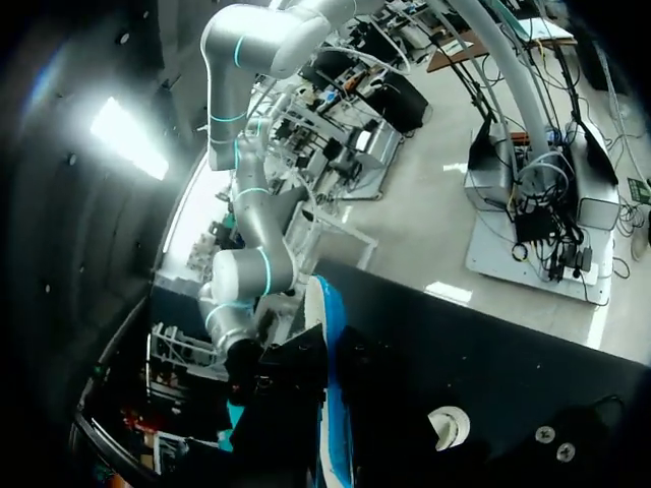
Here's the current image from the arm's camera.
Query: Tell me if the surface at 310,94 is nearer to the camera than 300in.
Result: yes
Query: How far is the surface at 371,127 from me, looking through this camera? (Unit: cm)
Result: 172.7cm
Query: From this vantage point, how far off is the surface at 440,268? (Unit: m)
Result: 1.096m
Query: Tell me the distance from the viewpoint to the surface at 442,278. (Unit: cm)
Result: 106.0cm
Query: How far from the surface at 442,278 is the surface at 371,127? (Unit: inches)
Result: 57.7in
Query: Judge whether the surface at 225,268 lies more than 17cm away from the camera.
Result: yes
